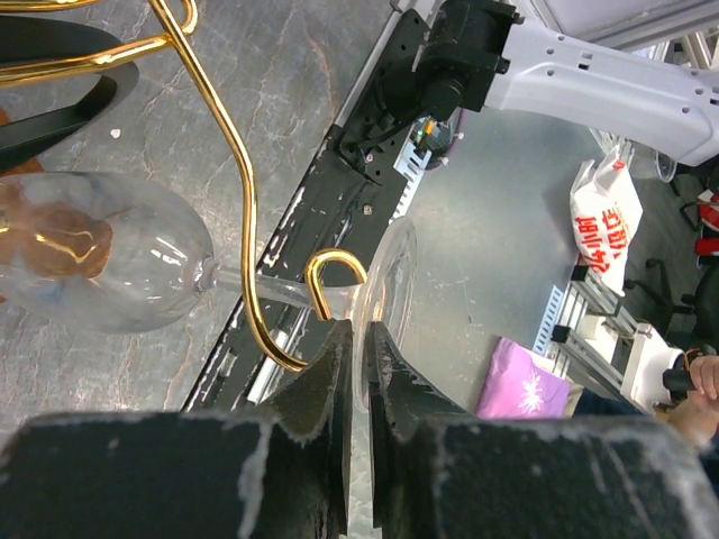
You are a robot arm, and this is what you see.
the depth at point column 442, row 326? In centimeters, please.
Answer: 55.6 cm.
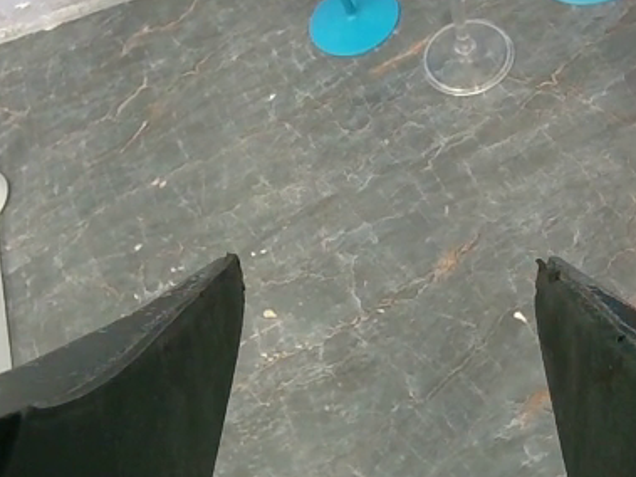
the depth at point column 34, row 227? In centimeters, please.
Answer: 53.5 cm.
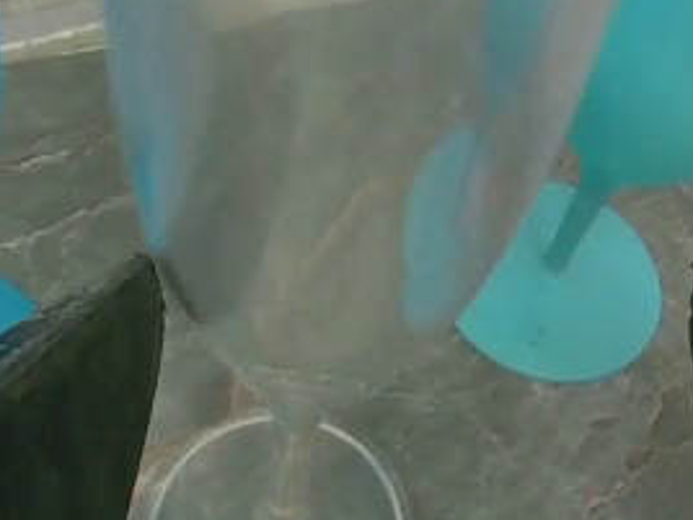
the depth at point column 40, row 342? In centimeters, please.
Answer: 11.2 cm.
